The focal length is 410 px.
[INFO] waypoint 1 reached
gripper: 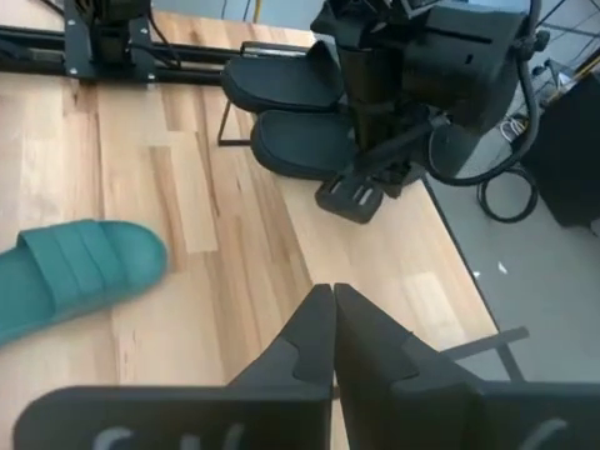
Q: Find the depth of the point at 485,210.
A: 2.01 meters.
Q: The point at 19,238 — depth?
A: 0.42 meters.
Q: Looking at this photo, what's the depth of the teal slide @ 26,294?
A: 0.41 meters.
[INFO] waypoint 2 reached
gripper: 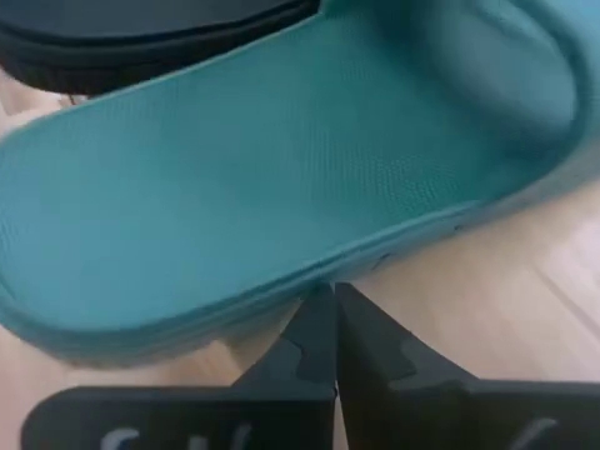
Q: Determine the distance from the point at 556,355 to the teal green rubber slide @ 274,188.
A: 0.24 meters.
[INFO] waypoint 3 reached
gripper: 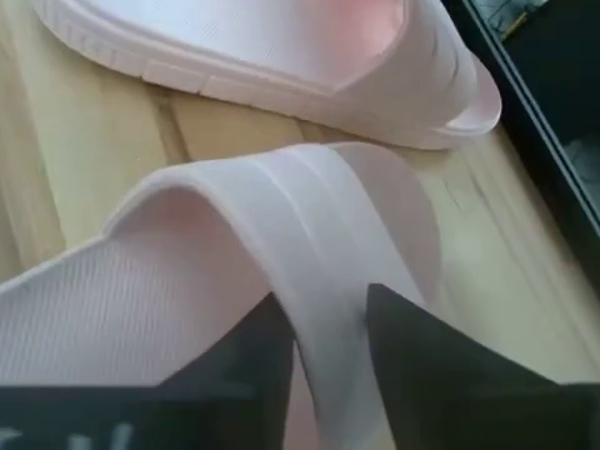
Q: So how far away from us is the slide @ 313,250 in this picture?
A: 0.10 meters.
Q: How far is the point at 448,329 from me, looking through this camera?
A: 0.08 meters.
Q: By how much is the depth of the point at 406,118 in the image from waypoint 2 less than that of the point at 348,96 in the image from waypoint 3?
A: 0.04 meters.
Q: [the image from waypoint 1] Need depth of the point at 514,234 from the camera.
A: 2.02 meters.
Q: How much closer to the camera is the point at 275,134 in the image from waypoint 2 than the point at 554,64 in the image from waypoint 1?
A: 2.67 meters.
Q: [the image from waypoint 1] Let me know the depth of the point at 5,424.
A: 0.37 meters.
